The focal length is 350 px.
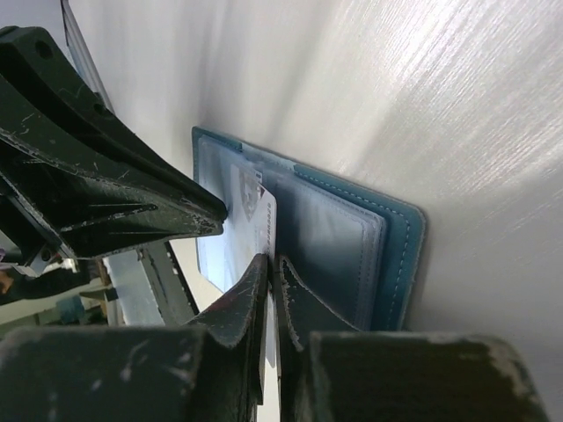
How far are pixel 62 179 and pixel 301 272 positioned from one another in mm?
122

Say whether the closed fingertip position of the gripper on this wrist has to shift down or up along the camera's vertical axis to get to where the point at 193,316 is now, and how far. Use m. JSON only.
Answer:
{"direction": "down", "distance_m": 0.074}

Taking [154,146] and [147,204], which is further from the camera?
[154,146]

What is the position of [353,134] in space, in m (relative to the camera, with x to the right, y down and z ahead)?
(0.023, -0.026, 0.111)

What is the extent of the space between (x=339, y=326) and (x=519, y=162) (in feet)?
0.17

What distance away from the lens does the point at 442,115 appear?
0.280ft

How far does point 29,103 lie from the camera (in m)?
0.14

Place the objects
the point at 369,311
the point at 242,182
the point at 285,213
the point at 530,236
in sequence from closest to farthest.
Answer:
the point at 530,236
the point at 369,311
the point at 285,213
the point at 242,182

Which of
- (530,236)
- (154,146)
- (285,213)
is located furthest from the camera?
(154,146)

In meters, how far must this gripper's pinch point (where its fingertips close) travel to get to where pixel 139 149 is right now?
0.09

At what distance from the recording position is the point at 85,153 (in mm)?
152

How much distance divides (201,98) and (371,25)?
0.13 m

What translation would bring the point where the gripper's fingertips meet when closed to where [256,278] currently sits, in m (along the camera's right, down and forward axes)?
(-0.004, 0.001, -0.038)

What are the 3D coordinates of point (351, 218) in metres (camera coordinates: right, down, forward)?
(0.023, 0.001, 0.115)

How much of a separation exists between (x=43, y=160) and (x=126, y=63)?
0.22 m

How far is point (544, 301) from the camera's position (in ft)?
0.25

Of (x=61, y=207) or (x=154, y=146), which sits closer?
(x=61, y=207)

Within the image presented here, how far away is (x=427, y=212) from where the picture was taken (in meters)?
0.10

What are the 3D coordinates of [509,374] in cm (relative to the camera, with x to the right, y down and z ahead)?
(2.1, 1.5, 3.2)

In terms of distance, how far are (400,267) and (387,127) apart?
0.04 meters

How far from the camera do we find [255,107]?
15.5 centimetres

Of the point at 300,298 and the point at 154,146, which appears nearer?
the point at 300,298

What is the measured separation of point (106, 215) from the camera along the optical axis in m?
0.17

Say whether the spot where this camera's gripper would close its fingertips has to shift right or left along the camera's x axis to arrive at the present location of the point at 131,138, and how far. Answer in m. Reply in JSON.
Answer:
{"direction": "left", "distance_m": 0.072}

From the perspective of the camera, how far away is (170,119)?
9.91 inches

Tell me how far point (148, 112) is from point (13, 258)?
16.7 centimetres

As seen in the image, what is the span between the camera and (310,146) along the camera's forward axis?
130 millimetres
